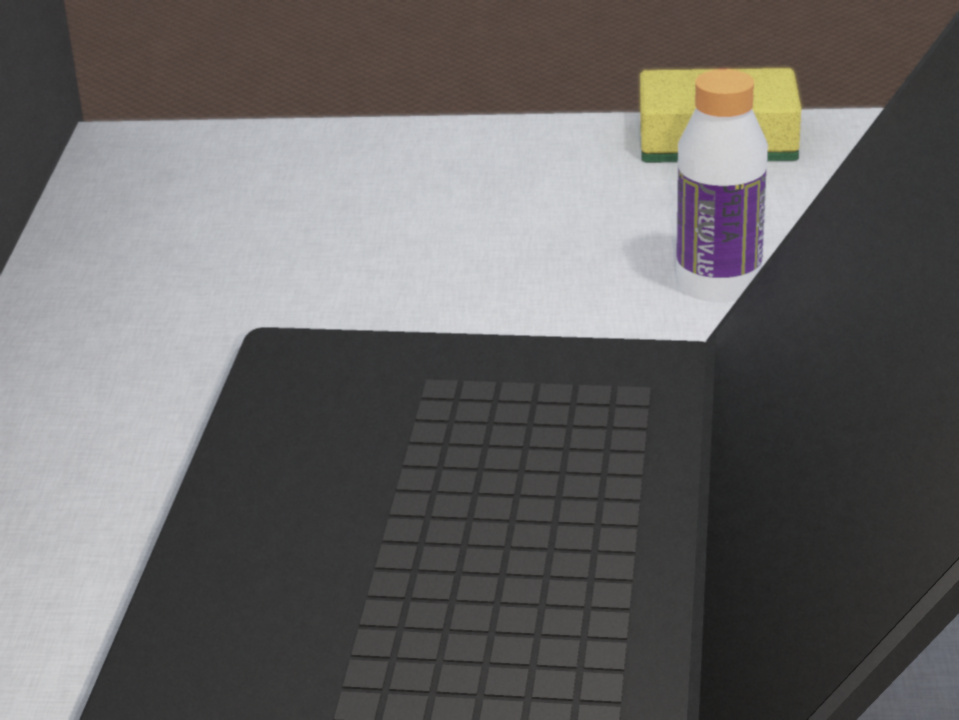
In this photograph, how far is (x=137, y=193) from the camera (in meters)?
1.17

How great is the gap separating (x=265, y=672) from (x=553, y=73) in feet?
9.31

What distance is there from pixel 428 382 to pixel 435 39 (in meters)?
2.80

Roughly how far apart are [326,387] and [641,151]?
315 millimetres

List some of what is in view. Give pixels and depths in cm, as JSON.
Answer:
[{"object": "laptop", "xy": [589, 495], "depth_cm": 87.4}]

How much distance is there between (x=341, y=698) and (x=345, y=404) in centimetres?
21.2

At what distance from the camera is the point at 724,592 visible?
780mm

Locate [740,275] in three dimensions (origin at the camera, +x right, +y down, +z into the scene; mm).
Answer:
(139, -45, 1031)

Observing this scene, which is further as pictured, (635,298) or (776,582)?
(635,298)

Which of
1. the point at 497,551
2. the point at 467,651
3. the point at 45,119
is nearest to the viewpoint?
the point at 467,651

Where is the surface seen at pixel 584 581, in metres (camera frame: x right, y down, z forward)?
(0.045, 0.094, 0.824)

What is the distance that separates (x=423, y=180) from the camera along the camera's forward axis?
1.17 m

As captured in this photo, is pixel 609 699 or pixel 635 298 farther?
pixel 635 298

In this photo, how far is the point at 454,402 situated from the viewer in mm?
945

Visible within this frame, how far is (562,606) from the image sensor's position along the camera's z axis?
81.1 cm

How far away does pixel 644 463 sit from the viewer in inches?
35.24

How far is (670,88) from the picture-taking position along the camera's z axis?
118.7cm

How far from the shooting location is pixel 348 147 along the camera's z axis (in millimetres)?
1216
